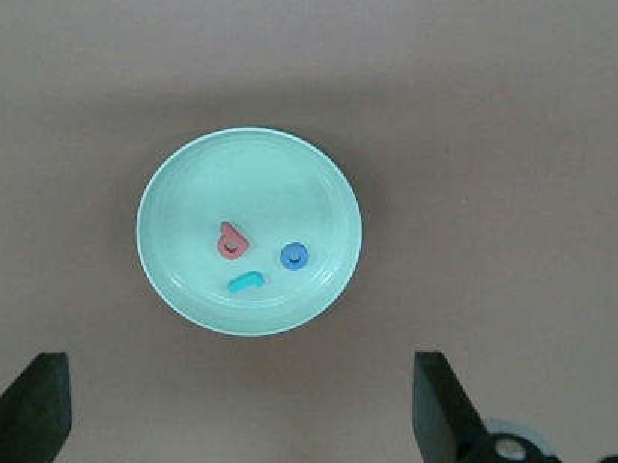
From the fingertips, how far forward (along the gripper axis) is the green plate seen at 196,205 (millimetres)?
Approximately 363 mm.
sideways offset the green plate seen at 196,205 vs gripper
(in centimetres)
Left 6.6 cm.
